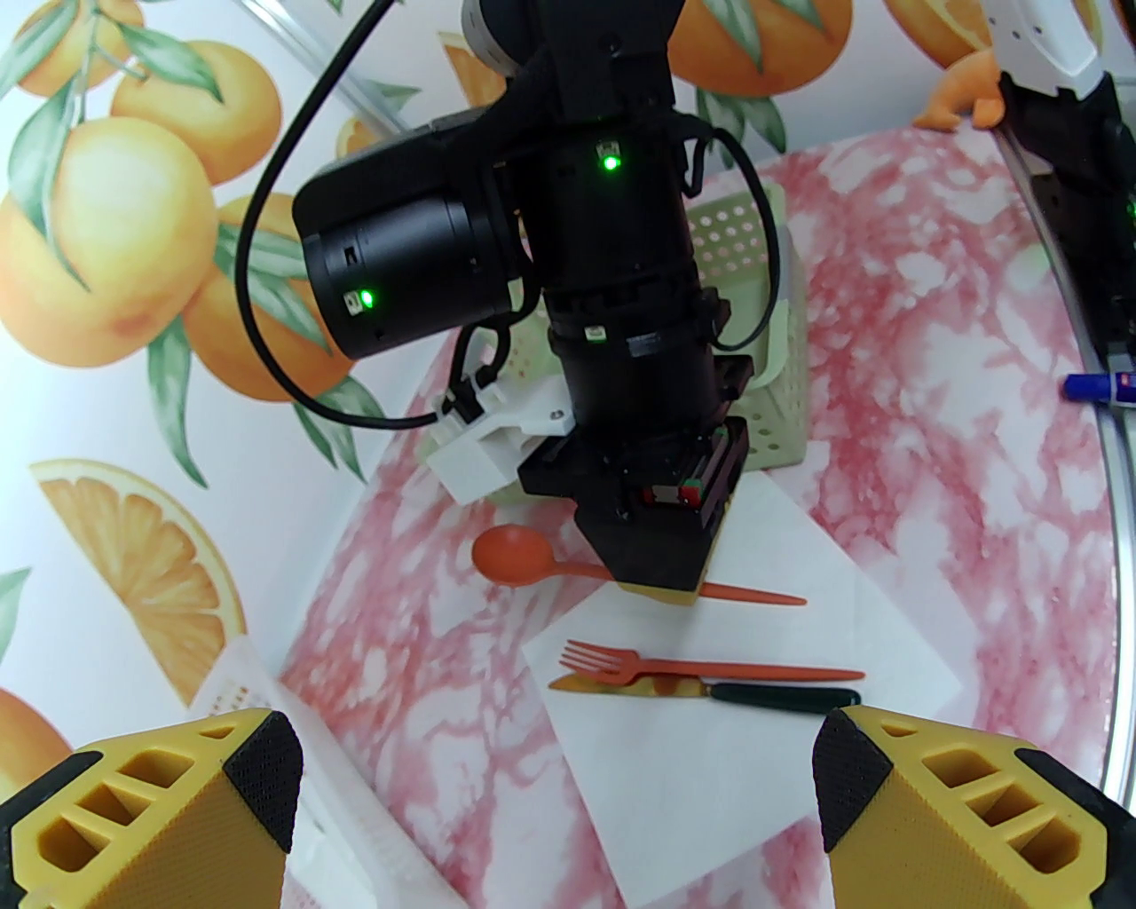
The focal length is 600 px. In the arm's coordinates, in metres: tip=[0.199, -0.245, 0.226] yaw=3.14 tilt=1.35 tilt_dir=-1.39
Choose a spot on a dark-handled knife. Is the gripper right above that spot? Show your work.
Dark-handled knife: at (709, 691)
Going straight down, the gripper lands at: (818, 823)
Error right in the picture ≈ -0.040 m
Error up in the picture ≈ 0.088 m
Picture right, in the arm's axes = (cos(yaw), sin(yaw)) = (cos(3.14), sin(3.14)) = (-1.000, 0.002)
Picture up, in the arm's axes = (-sin(yaw), cos(yaw)) = (-0.002, -1.000)
Move = error right × picture right + error up × picture up = -0.040 × (-1.000, 0.002) + 0.088 × (-0.002, -1.000) = (0.040, -0.088) m
Target = tip + move = (0.199, -0.245) + (0.040, -0.088) = (0.239, -0.333) m
Distance to move = √(0.040² + (-0.088)²) = 0.097 m
Lined up (within 0.02 m)? 0.097 ≥ 0.02, so no
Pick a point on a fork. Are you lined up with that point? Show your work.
Fork: at (640, 667)
Going straight down, the gripper lands at: (818, 823)
Error right in the picture ≈ -0.079 m
Error up in the picture ≈ 0.117 m
Picture right, in the arm's axes = (cos(yaw), sin(yaw)) = (cos(3.14), sin(3.14)) = (-1.000, 0.002)
Picture up, in the arm's axes = (-sin(yaw), cos(yaw)) = (-0.002, -1.000)
Move = error right × picture right + error up × picture up = -0.079 × (-1.000, 0.002) + 0.117 × (-0.002, -1.000) = (0.079, -0.117) m
Target = tip + move = (0.199, -0.245) + (0.079, -0.117) = (0.278, -0.362) m
Distance to move = √(0.079² + (-0.117)²) = 0.141 m
Lined up (within 0.02 m)? 0.141 ≥ 0.02, so no
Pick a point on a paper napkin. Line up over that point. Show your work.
Paper napkin: at (709, 781)
Going straight down, the gripper lands at: (818, 823)
Error right in the picture ≈ -0.051 m
Error up in the picture ≈ 0.040 m
Picture right, in the arm's axes = (cos(yaw), sin(yaw)) = (cos(3.14), sin(3.14)) = (-1.000, 0.002)
Picture up, in the arm's axes = (-sin(yaw), cos(yaw)) = (-0.002, -1.000)
Move = error right × picture right + error up × picture up = -0.051 × (-1.000, 0.002) + 0.040 × (-0.002, -1.000) = (0.051, -0.040) m
Target = tip + move = (0.199, -0.245) + (0.051, -0.040) = (0.250, -0.285) m
Distance to move = √(0.051² + (-0.040)²) = 0.065 m
Already lined up (within 0.02 m)? 0.065 ≥ 0.02, so no
